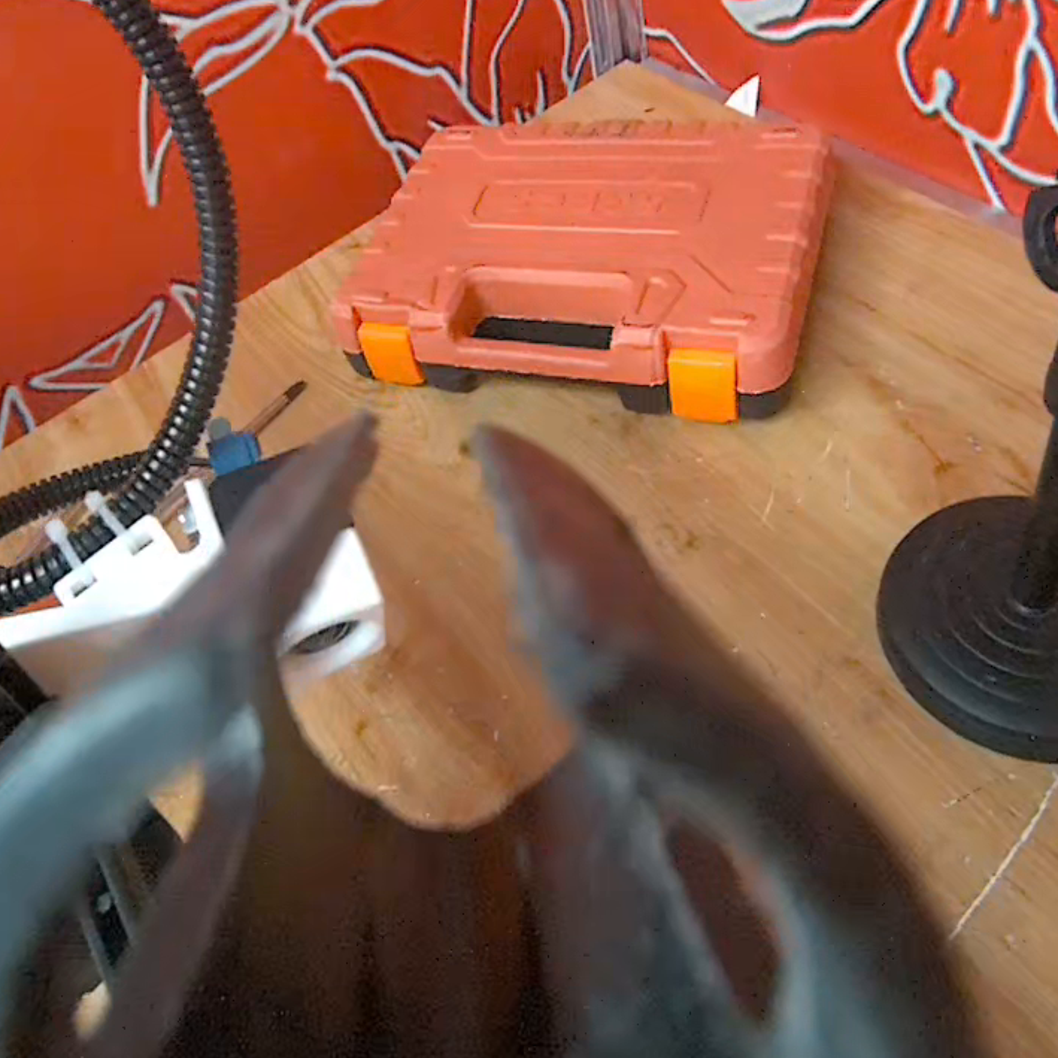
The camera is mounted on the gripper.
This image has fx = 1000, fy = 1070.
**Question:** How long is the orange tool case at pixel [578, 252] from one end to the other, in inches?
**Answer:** Roughly 10.6 inches.

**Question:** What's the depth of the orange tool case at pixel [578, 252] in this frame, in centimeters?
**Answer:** Roughly 57.6 centimeters.

